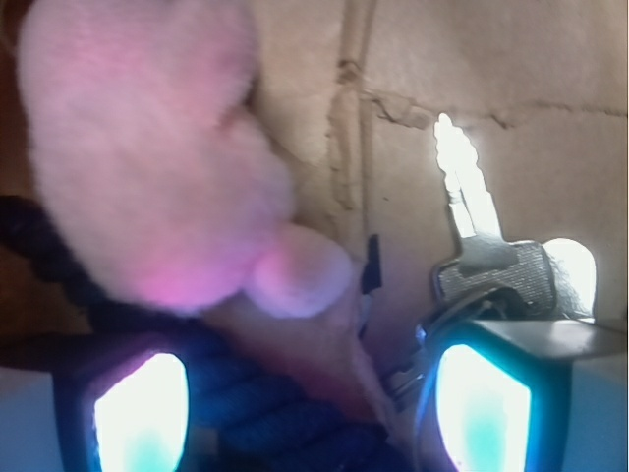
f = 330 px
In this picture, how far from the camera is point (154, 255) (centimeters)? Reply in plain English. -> Point (154, 255) lies at roughly 4.6 centimeters from the camera.
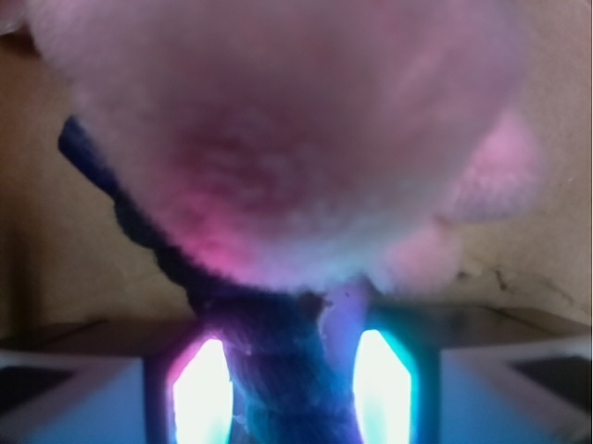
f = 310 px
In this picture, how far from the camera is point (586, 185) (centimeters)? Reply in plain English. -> Point (586, 185) lies at roughly 4.3 centimeters from the camera.
